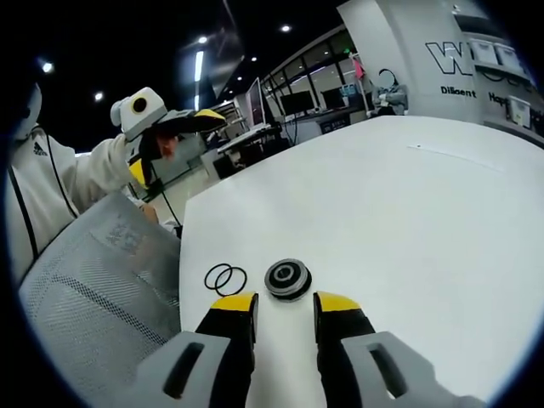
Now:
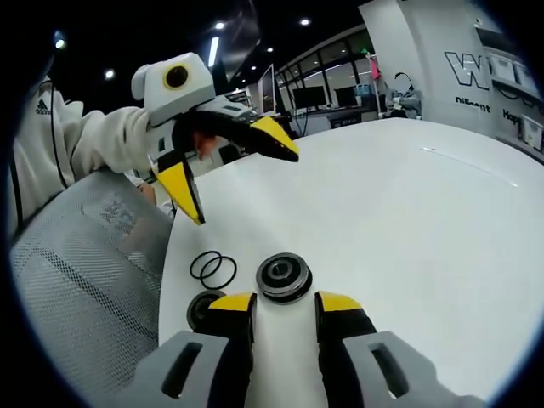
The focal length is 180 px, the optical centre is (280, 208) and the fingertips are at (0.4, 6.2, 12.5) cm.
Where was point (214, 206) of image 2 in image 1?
[216, 221]
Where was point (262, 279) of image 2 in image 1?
[269, 282]
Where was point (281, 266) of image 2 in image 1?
[285, 270]
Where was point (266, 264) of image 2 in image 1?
[272, 269]
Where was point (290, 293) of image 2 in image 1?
[292, 292]
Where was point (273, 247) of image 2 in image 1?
[275, 254]
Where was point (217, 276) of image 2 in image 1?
[229, 285]
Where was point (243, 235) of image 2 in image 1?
[247, 245]
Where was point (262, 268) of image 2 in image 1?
[269, 273]
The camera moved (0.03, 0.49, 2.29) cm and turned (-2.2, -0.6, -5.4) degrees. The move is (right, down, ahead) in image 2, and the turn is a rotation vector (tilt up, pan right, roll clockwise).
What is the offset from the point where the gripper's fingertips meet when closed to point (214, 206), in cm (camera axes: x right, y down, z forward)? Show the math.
In image 1: (216, 221)
Lens distortion: small
With the camera's turn undone = (216, 221) rotated by (2.2, 0.6, 5.4) degrees = (218, 208)
Parallax in x = 218 − 214 = 4 px, too small to triangulate
Estimated depth ≈ 31.9 cm
Right of the camera ≈ -12.2 cm
Down from the camera ≈ -0.3 cm
From the fingertips = (right, down, depth) − fingertips = (-12.2, -0.3, 31.9) − (0.4, 6.2, 12.5) = (-12.6, -6.5, 19.4) cm
Between the fingers? no
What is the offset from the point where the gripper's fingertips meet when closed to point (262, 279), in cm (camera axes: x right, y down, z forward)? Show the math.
In image 1: (269, 282)
Lens distortion: small
With the camera's turn undone = (269, 282) rotated by (2.2, 0.6, 5.4) degrees = (265, 273)
Parallax in y = 273 − 279 = -6 px, too small to triangulate
Estimated depth ≈ 13.2 cm
Right of the camera ≈ -1.4 cm
Down from the camera ≈ 5.5 cm
From the fingertips = (right, down, depth) − fingertips = (-1.4, 5.5, 13.2) − (0.4, 6.2, 12.5) = (-1.8, -0.7, 0.7) cm
Between the fingers? maybe
